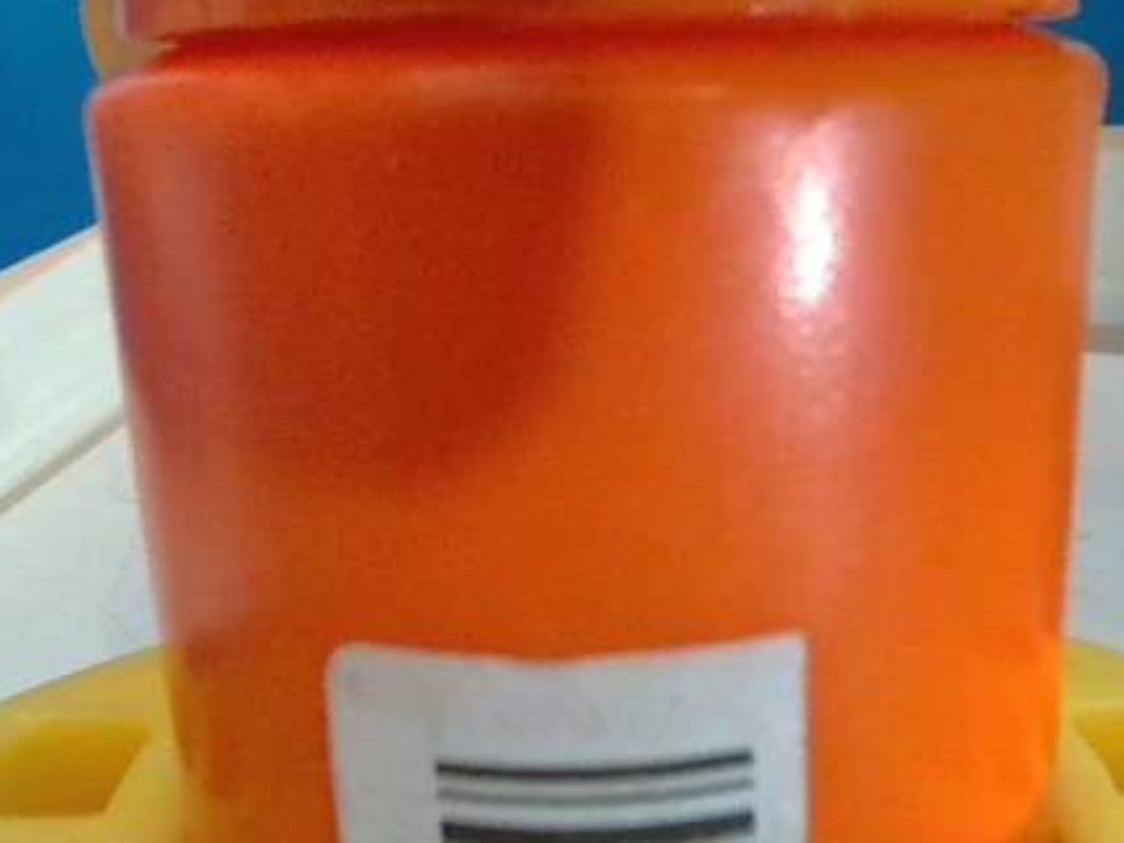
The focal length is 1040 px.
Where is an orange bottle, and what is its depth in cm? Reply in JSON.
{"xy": [607, 437], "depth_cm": 4.7}
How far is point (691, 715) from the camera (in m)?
0.049
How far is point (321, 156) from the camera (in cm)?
4.6
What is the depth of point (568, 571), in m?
0.048
